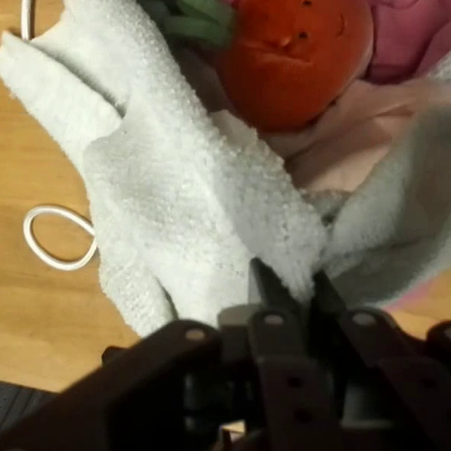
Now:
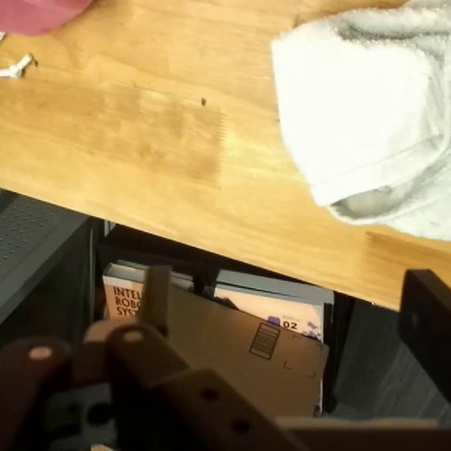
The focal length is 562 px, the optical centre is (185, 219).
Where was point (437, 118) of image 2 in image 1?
out of view
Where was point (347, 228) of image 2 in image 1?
out of view
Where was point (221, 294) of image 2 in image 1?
hidden
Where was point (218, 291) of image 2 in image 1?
hidden
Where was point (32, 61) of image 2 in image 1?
hidden
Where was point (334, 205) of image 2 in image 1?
out of view
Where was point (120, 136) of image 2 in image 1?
hidden
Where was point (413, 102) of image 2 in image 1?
out of view
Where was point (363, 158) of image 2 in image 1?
out of view
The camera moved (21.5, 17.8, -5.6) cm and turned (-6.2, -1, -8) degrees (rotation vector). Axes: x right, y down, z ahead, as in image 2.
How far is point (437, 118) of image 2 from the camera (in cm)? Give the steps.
Same point in image 1: out of view, so can't triangulate
Depth by eye ≈ 32.8 cm
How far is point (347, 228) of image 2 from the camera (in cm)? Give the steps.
Same point in image 1: out of view, so can't triangulate
Depth by eye ≈ 47.6 cm
